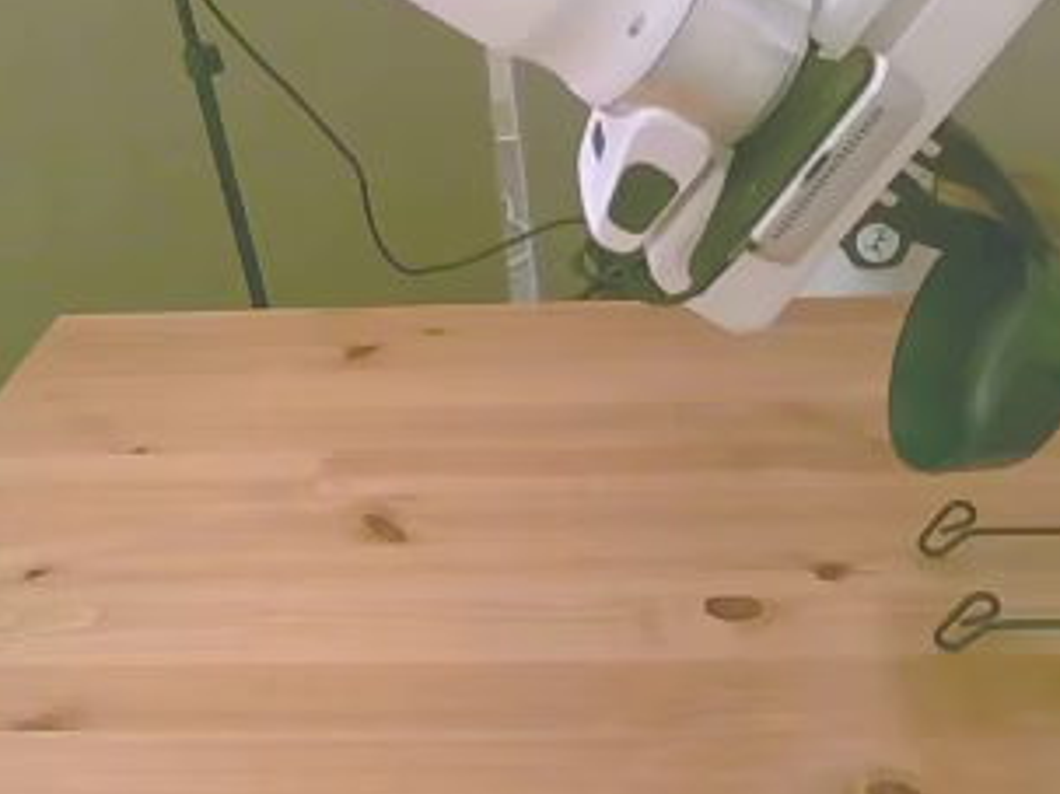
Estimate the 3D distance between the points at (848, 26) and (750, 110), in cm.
5.2
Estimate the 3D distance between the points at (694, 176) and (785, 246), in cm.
6.5
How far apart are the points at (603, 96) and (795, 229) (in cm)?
11.1
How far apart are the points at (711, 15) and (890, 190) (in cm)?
12.9
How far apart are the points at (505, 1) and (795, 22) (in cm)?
10.8
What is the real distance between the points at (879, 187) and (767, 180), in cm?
5.0
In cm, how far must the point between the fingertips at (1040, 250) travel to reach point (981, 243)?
3.8
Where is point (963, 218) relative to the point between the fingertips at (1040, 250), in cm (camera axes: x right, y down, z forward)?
-4.1, -1.0, -3.0
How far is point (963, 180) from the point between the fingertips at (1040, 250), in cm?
6.6
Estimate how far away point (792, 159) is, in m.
0.556
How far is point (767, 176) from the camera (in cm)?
56.1
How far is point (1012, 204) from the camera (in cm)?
59.3
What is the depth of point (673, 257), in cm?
57.2
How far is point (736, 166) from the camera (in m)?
0.551
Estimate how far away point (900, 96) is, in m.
0.543
